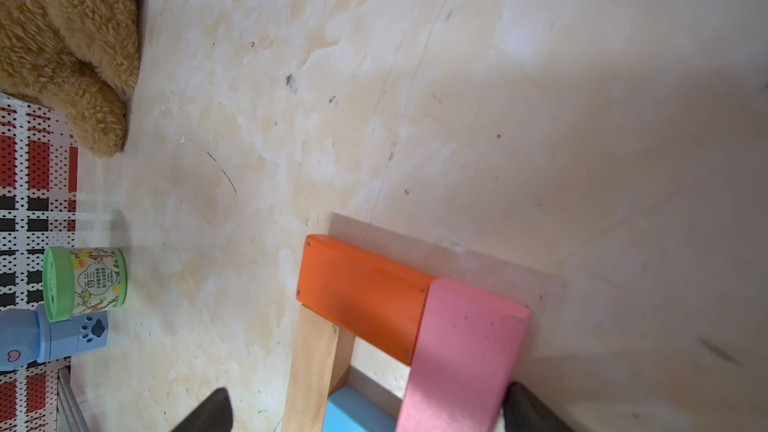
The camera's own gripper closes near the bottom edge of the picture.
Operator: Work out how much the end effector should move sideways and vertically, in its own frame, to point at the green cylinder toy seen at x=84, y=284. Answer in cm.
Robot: 26.5 centimeters to the left / 7.4 centimeters down.
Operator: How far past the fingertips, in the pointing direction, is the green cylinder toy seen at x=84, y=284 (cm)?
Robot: 16.9 centimeters.
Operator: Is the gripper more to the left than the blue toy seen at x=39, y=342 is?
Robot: No.
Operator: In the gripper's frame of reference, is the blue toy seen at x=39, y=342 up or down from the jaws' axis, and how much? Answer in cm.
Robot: 14.1 centimeters down.
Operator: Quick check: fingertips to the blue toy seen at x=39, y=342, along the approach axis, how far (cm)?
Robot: 16.7 centimeters.
